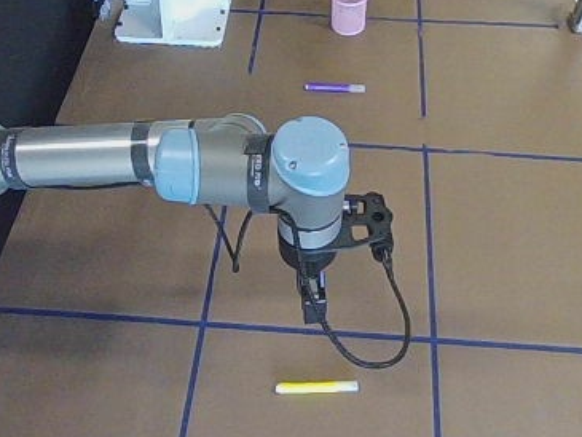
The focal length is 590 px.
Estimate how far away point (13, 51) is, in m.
1.249
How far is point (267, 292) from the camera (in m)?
1.057
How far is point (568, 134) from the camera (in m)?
1.260
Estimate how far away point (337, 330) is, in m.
1.013
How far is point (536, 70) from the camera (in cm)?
136.9
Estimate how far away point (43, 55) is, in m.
1.408
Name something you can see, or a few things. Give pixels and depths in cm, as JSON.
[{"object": "aluminium frame post", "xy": [581, 19], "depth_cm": 141.1}]
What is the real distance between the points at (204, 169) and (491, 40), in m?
1.047
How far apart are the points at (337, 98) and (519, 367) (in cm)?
65.7
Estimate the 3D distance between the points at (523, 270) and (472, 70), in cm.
50.1
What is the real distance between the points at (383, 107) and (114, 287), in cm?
66.6
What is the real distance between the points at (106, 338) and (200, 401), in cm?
19.9
